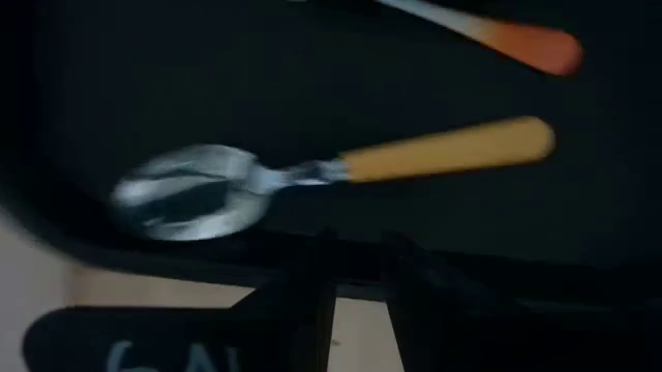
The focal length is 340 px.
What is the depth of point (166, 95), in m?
0.15
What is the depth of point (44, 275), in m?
0.17
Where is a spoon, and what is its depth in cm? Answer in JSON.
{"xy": [191, 196], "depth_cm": 15.3}
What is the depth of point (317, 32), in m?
0.15
